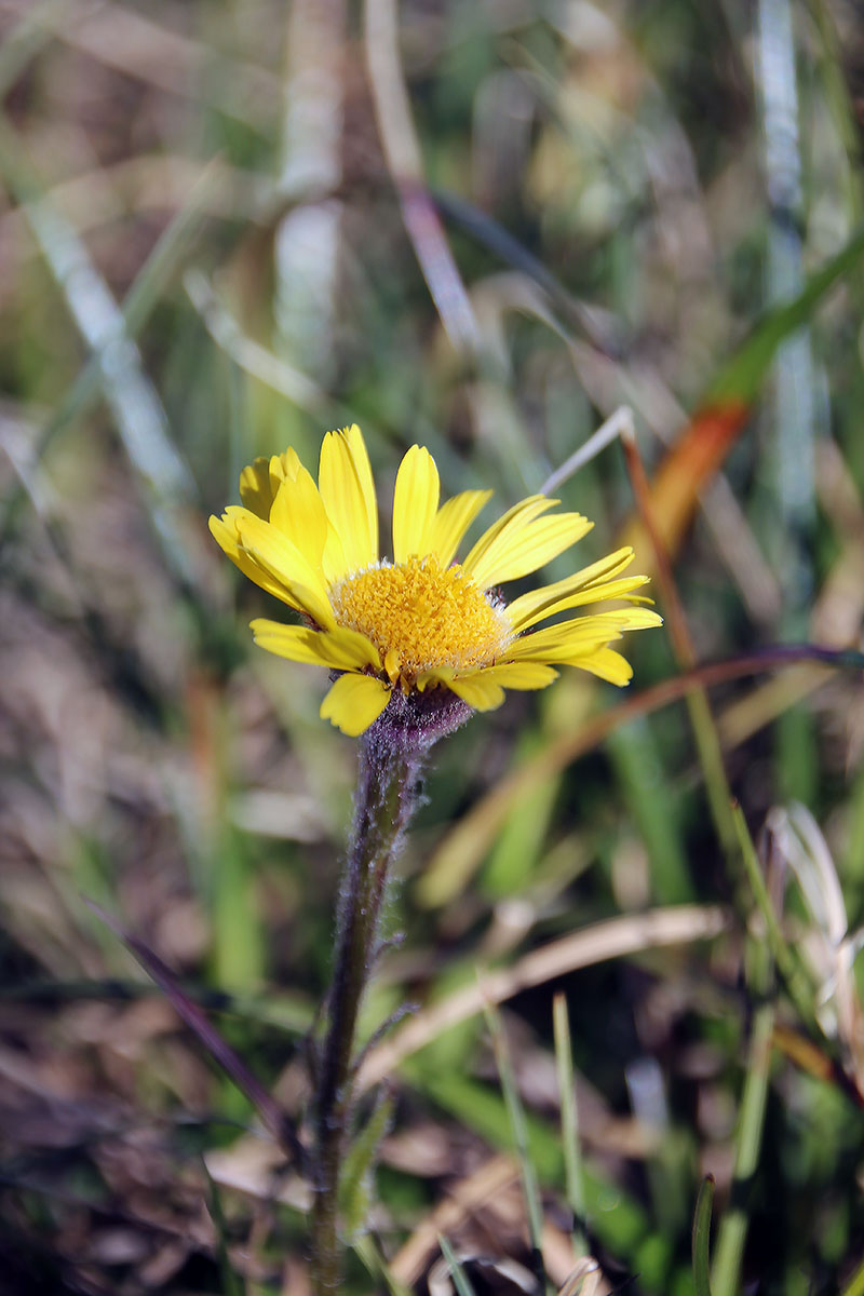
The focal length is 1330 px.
What does the dry grass blade @ x=541, y=972 measure across (centimetres)? Return JSON.
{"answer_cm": 0.3}
Quick question, how long is the yellow petal @ x=579, y=635 (centimetres)? Return JSON.
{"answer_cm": 1.0}
how long is the yellow disc floret actually, not in the image
Answer in centimetres. Return JSON.
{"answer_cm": 1.3}
What's the distance between the yellow petal @ x=579, y=635 and the green grass blade @ x=570, y=1121 (centimetres)? Return JSON.
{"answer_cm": 3.5}
Jaw opening for the yellow petal @ x=579, y=635 (centimetres)? Return JSON.
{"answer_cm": 0.3}
Check the length of the yellow flower. Answer in centimetres. Return JSON.
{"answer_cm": 3.2}
